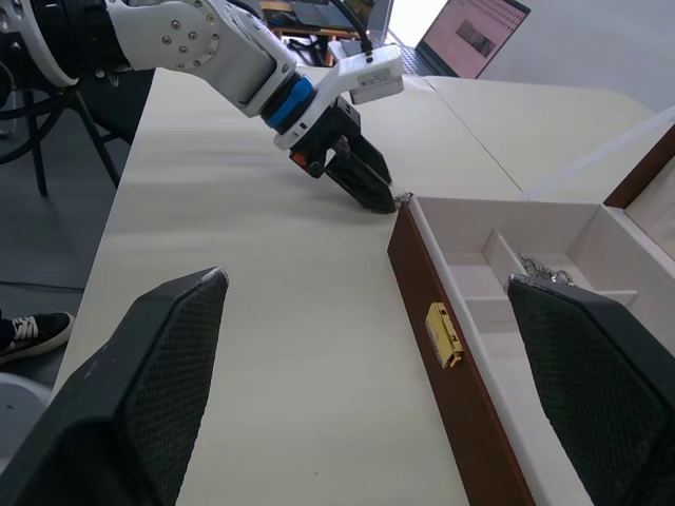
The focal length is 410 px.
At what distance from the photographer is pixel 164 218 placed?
1.072ft

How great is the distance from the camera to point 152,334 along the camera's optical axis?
0.214ft

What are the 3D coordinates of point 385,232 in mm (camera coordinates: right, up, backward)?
(42, 17, -353)

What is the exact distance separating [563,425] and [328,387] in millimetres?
173

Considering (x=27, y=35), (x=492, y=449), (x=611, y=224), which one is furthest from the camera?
(x=611, y=224)

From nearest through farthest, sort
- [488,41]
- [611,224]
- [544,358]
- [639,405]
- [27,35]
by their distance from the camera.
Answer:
[639,405]
[544,358]
[27,35]
[611,224]
[488,41]

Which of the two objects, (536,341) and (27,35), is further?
(27,35)

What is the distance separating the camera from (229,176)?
380 millimetres

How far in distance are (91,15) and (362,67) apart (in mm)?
182

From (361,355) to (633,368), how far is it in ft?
0.67

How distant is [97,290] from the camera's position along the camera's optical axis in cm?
26.8

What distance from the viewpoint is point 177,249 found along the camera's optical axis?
0.30 metres

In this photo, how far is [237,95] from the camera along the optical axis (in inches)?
12.73

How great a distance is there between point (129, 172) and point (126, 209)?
0.176 feet

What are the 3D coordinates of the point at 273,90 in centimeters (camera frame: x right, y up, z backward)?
(-4.9, 12.6, -31.9)

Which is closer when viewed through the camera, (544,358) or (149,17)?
(544,358)

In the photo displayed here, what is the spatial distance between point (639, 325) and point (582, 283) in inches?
11.65

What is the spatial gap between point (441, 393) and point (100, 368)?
0.21m

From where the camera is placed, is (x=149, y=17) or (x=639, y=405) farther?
(x=149, y=17)

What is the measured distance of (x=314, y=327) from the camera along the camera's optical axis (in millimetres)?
270

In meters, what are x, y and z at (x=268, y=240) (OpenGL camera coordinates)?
(-0.053, 0.009, -0.324)

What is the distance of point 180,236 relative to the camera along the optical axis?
315 mm

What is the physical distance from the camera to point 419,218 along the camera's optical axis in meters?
0.28
